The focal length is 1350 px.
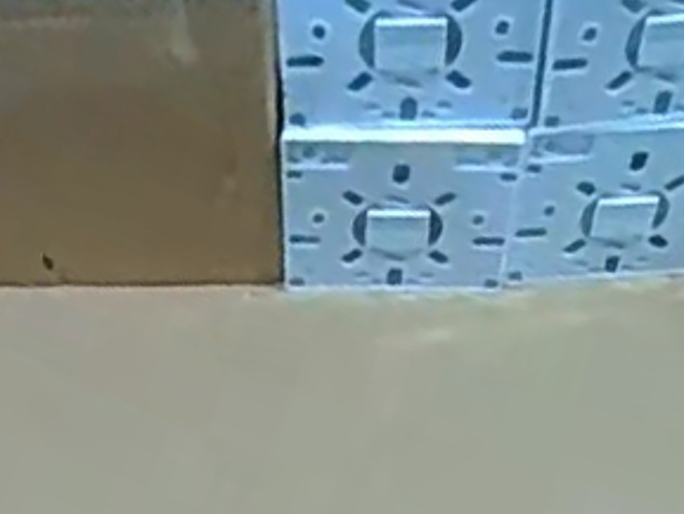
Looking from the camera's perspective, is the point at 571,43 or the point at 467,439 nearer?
the point at 571,43

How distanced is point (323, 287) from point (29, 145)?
0.414ft

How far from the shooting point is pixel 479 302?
21.09 inches

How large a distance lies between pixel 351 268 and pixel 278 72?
0.346 feet

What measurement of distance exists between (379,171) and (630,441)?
5.35 inches

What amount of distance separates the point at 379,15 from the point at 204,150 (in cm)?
8.3

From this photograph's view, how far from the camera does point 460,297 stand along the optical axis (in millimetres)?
536

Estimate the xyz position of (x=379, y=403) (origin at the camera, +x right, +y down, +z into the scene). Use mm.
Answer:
(14, 56, 506)

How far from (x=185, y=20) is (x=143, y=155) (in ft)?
0.236

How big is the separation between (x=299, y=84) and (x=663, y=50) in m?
0.123

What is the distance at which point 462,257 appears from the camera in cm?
52.4

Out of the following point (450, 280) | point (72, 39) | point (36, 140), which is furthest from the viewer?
point (450, 280)

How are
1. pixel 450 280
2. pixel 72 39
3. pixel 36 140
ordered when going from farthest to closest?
pixel 450 280 > pixel 36 140 > pixel 72 39

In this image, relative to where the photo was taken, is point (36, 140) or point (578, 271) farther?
point (578, 271)

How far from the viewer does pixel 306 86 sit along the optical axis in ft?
1.500

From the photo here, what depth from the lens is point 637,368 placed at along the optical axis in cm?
51.3

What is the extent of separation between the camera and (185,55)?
439mm

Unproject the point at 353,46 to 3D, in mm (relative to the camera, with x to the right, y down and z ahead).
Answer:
(4, -69, 445)

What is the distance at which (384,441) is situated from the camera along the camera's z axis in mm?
499

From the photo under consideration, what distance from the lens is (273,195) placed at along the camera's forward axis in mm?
494

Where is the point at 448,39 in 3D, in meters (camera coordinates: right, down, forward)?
(0.035, -0.071, 0.445)

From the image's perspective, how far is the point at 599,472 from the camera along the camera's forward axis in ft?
1.601
